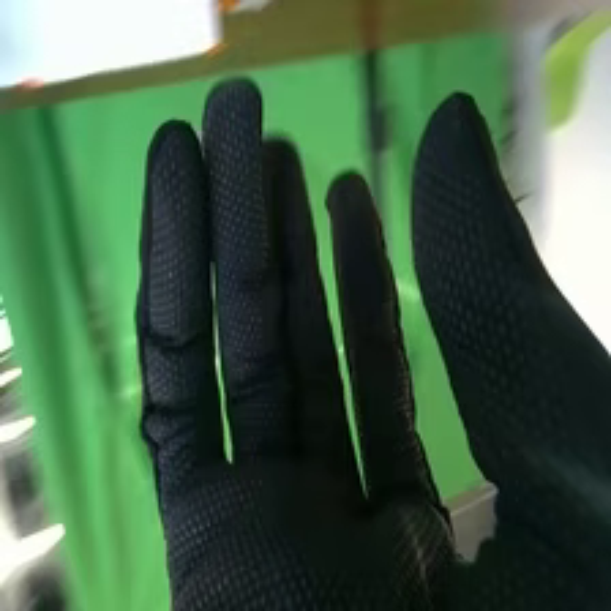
- The surface at x=66, y=505 — depth? Give it in meters.
- 1.124 m
- Are the camera and the surface at x=28, y=222 separated by more than 2 m? Return a boolean.
- False
- Quick one: depth of the surface at x=110, y=394? Give it in meters.
- 1.128 m
- Which is nearer in depth, the surface at x=418, y=388 or the surface at x=317, y=124?
- The surface at x=317, y=124
- Estimate the distance that separates the surface at x=396, y=75 and the surface at x=317, y=124. Give it in meters.
- 0.366 m
